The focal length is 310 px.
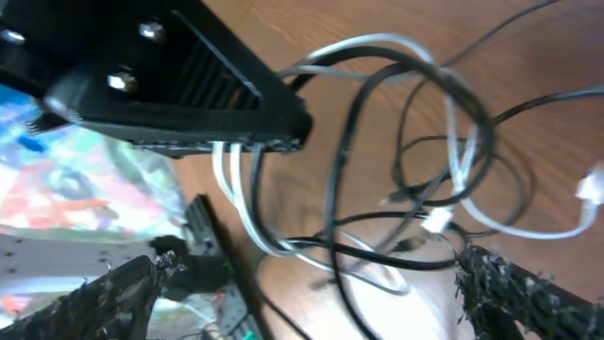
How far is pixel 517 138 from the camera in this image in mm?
349

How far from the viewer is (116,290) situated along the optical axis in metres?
0.077

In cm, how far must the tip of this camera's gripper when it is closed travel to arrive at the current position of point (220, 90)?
7.0

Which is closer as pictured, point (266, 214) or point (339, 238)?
point (339, 238)

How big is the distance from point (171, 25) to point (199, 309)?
1.644 feet

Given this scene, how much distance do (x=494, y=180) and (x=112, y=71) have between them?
0.384 m

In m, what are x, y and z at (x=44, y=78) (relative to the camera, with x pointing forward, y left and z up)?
(0.104, 0.087, 0.031)

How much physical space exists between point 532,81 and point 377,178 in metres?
0.219

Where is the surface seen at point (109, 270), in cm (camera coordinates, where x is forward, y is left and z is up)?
(39.0, 24.3, -13.1)

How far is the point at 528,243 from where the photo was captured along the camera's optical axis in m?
0.316

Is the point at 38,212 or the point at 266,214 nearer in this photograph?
the point at 266,214

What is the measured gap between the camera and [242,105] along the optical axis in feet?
0.351

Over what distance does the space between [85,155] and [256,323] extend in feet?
2.459

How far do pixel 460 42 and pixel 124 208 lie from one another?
1.097 metres

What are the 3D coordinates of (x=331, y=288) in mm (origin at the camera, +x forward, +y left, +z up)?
(440, -47, -172)

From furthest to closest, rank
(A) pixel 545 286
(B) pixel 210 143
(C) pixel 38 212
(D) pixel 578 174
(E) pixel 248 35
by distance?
(C) pixel 38 212
(E) pixel 248 35
(D) pixel 578 174
(B) pixel 210 143
(A) pixel 545 286

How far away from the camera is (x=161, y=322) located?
18.11 inches

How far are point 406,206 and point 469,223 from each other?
0.256 feet

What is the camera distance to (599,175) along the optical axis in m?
0.297

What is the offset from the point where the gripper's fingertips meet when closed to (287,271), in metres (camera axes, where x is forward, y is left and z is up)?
(0.402, 0.019, -0.132)

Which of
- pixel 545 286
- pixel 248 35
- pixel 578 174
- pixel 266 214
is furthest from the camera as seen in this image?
pixel 248 35

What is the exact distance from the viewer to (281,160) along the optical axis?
0.580 meters

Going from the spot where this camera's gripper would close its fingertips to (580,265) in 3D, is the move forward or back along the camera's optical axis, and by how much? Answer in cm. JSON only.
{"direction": "forward", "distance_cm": 19.2}

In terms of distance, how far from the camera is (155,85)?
0.110 m

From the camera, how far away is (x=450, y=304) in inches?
13.48

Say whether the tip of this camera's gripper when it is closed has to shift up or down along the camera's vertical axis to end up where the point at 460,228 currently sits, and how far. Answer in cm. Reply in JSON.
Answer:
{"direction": "down", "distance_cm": 3.5}

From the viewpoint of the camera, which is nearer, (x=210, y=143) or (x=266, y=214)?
(x=210, y=143)
